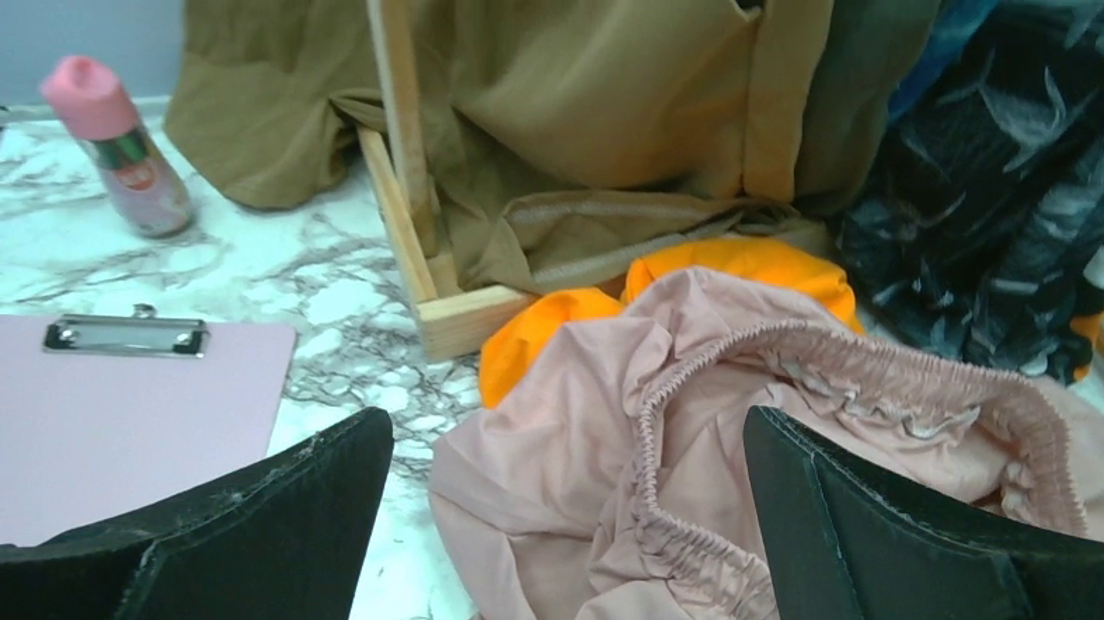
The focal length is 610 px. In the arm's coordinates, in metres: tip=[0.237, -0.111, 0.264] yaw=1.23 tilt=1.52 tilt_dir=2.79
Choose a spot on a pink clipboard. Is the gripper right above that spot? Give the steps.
Pink clipboard: at (138, 396)
Spot straight below the gripper: (533, 603)
Offset right in the image ≈ -0.264 m
Offset up in the image ≈ 0.140 m
Image right, in the arm's axes = (cos(yaw), sin(yaw)) = (cos(1.23), sin(1.23)) = (0.334, 0.942)
Image up, in the arm's axes = (-sin(yaw), cos(yaw)) = (-0.942, 0.334)
Move = offset right × image right + offset up × image up = -0.264 × (0.334, 0.942) + 0.140 × (-0.942, 0.334) = (-0.220, -0.202) m
Target = tip + move = (0.237, -0.111) + (-0.220, -0.202) = (0.017, -0.313) m
Distance to move = √((-0.220)² + (-0.202)²) = 0.299 m
Lined up (within 0.02 m)? 0.299 ≥ 0.02, so no
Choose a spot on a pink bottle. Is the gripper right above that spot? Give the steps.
Pink bottle: at (84, 94)
Spot straight below the gripper: (533, 603)
Offset right in the image ≈ -0.303 m
Offset up in the image ≈ 0.284 m
Image right, in the arm's axes = (cos(yaw), sin(yaw)) = (cos(1.23), sin(1.23)) = (0.334, 0.942)
Image up, in the arm's axes = (-sin(yaw), cos(yaw)) = (-0.942, 0.334)
Move = offset right × image right + offset up × image up = -0.303 × (0.334, 0.942) + 0.284 × (-0.942, 0.334) = (-0.369, -0.191) m
Target = tip + move = (0.237, -0.111) + (-0.369, -0.191) = (-0.132, -0.302) m
Distance to move = √((-0.369)² + (-0.191)²) = 0.416 m
Lined up (within 0.02 m)? 0.416 ≥ 0.02, so no
